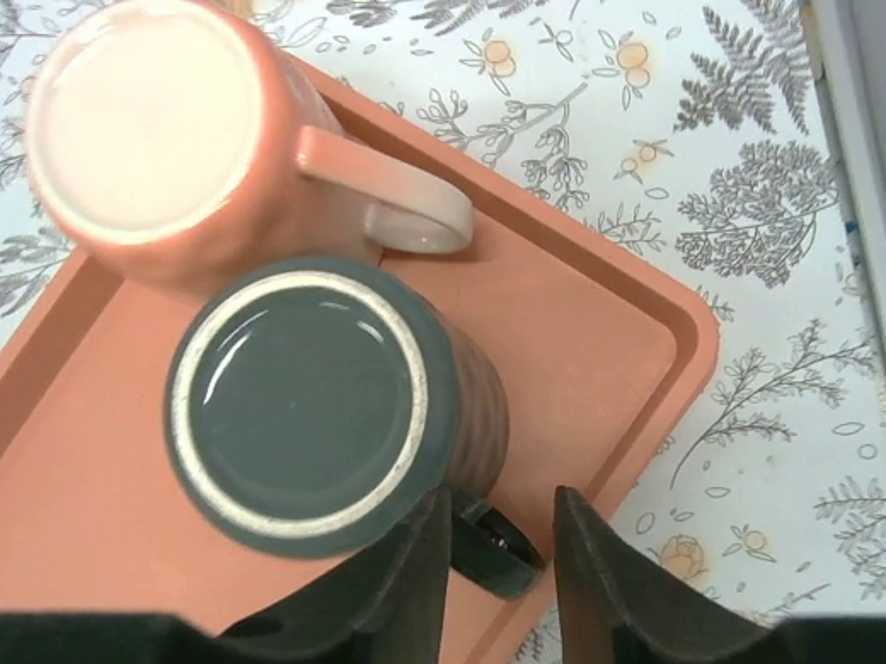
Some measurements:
gap fingertips the dark mug @ (326, 399) = 58 millimeters
the pink mug @ (189, 157) from gripper fingertips = 128 millimeters
